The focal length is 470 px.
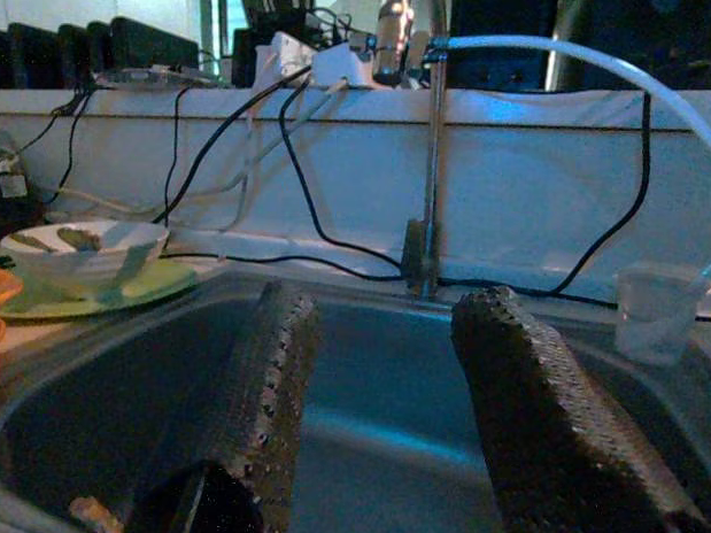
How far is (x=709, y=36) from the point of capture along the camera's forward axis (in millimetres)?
481

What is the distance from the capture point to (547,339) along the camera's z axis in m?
0.078

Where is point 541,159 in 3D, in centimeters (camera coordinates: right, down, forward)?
(20.7, -12.0, 51.3)

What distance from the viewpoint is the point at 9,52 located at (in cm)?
80.1

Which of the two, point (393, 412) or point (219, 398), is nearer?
point (219, 398)

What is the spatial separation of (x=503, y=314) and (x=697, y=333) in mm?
493

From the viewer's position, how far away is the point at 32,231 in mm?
525

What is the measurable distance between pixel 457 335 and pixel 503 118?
458 millimetres

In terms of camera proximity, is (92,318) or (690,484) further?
(92,318)

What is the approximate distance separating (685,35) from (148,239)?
25.28 inches

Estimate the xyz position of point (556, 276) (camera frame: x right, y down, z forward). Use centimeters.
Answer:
(23.4, 1.1, 53.9)

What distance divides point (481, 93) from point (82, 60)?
0.677m

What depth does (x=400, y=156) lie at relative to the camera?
1.828 feet

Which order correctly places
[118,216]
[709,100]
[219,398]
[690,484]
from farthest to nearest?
1. [118,216]
2. [709,100]
3. [690,484]
4. [219,398]

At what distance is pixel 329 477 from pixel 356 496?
38mm

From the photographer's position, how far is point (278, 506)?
0.065m

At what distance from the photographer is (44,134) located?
2.506ft

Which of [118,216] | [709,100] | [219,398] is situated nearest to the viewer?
[219,398]

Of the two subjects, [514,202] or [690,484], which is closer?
[690,484]

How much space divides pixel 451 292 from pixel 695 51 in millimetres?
363

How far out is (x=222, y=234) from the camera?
67.3 cm

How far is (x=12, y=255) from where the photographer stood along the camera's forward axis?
0.448 m

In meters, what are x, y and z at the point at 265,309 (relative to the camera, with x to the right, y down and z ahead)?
(-0.017, 0.008, 0.088)
